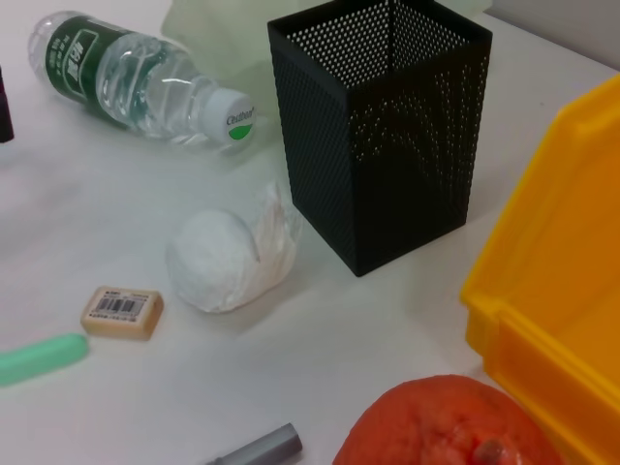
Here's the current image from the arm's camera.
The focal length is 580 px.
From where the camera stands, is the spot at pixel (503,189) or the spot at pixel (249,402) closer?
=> That would be the spot at pixel (249,402).
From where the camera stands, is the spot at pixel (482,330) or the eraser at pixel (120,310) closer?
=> That would be the spot at pixel (482,330).
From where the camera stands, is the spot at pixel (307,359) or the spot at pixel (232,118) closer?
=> That would be the spot at pixel (307,359).
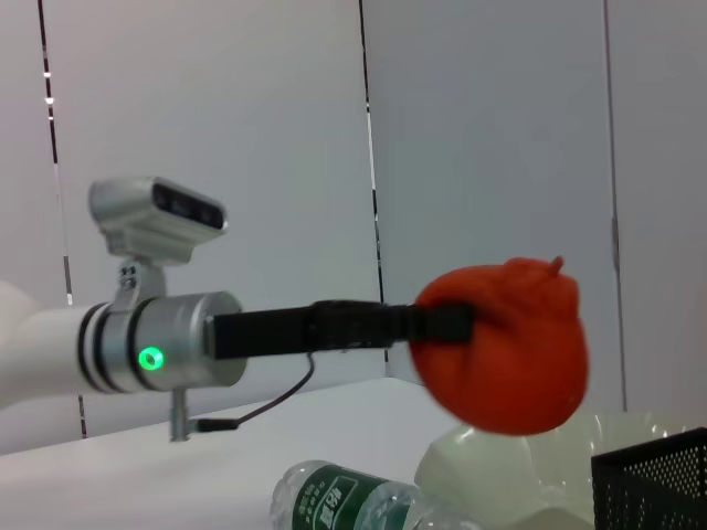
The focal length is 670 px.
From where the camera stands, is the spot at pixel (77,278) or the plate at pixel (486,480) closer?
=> That would be the plate at pixel (486,480).
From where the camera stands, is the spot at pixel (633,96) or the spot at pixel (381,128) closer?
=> That would be the spot at pixel (633,96).
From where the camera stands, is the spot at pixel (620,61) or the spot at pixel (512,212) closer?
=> That would be the spot at pixel (620,61).
